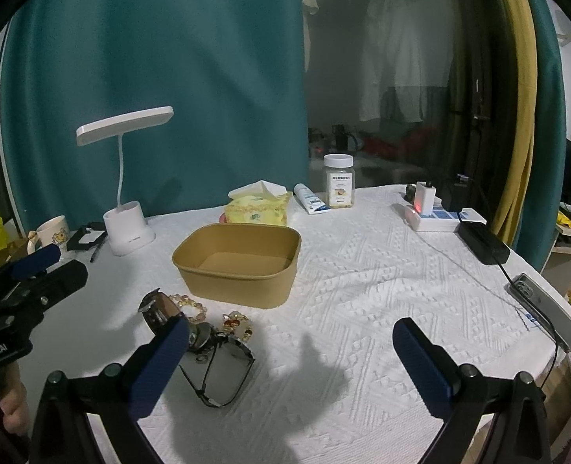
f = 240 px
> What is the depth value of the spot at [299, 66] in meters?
0.402 m.
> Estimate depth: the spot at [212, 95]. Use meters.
0.421 m.
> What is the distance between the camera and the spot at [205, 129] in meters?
0.464 m.
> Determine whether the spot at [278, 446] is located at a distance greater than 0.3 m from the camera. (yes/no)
No.
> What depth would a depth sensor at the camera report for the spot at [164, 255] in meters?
0.403 m.
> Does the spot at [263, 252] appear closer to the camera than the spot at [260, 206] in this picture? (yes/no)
Yes.
